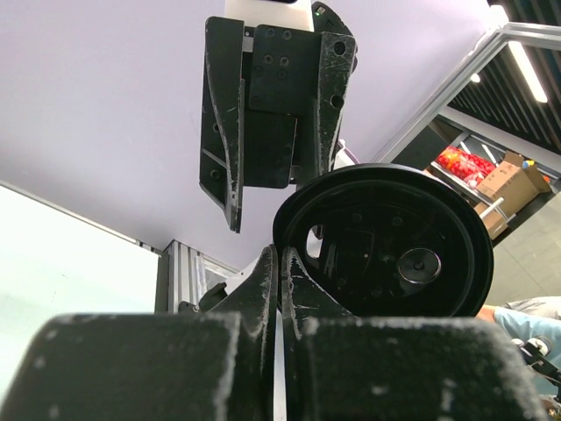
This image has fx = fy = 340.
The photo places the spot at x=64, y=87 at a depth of sixty-five centimetres.
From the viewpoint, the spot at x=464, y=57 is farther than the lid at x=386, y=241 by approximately sixty-four centimetres.
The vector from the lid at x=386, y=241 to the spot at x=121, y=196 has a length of seventy-seven centimetres.
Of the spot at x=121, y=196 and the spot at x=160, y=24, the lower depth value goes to the spot at x=160, y=24.
